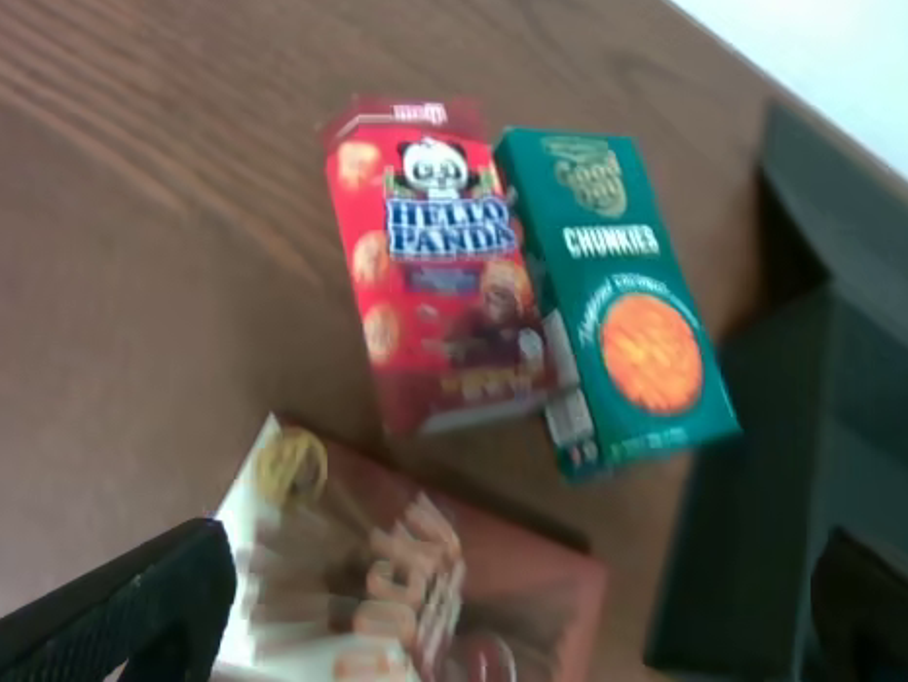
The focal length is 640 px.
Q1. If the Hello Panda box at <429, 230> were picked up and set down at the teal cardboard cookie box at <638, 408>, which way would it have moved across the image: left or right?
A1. Right

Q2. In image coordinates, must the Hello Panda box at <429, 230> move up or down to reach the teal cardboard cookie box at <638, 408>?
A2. Down

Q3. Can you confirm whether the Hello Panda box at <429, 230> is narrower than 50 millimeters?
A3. No

